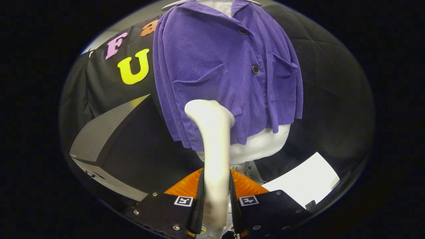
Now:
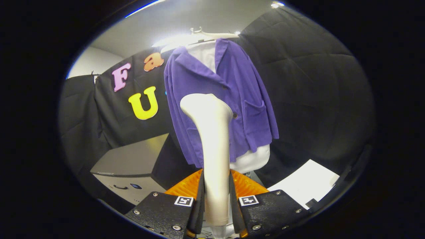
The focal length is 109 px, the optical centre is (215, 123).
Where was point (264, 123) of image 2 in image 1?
[291, 93]
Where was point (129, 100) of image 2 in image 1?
[118, 65]
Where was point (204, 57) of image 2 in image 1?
[217, 6]
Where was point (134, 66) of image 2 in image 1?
[131, 34]
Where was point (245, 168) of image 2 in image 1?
[253, 154]
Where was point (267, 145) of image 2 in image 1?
[287, 125]
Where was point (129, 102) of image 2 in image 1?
[118, 67]
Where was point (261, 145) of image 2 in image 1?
[282, 124]
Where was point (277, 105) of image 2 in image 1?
hidden
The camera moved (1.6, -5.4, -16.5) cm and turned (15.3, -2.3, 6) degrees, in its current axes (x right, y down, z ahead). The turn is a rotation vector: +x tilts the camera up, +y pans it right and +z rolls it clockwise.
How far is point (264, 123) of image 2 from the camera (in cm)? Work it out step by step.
In image 1: (291, 93)
Lens distortion: too large to triangulate
Depth by eye ≈ 42.1 cm
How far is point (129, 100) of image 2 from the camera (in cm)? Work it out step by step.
In image 1: (118, 65)
Lens distortion: too large to triangulate
Depth by eye ≈ 77.0 cm
